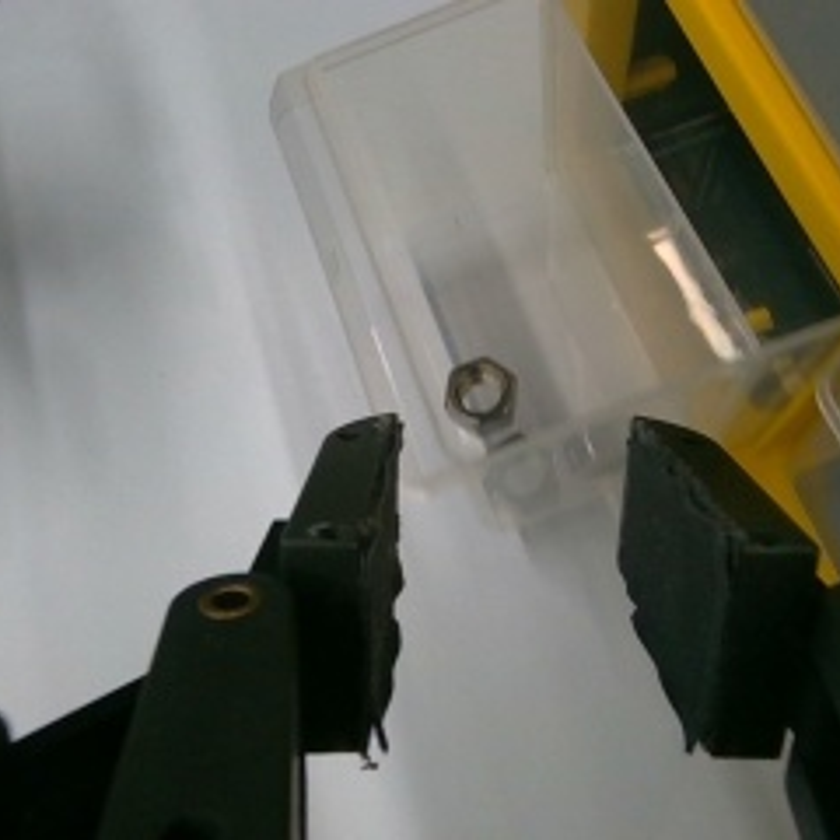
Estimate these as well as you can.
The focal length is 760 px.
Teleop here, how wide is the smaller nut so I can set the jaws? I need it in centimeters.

about 2.3 centimetres

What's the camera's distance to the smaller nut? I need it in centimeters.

about 25.9 centimetres

